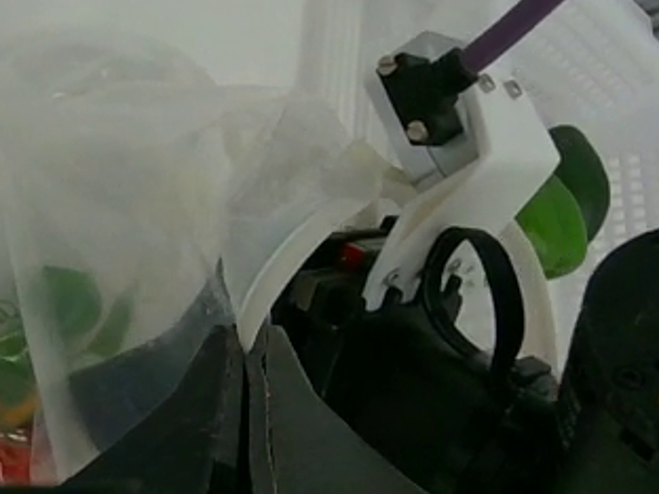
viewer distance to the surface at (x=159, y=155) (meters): 0.359
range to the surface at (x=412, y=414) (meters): 0.212
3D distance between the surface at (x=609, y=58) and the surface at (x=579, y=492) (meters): 0.479
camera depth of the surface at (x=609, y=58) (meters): 0.583
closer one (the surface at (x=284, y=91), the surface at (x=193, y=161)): surface at (x=193, y=161)
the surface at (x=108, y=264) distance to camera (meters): 0.328
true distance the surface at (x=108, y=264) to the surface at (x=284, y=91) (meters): 0.166
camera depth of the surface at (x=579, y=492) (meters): 0.161
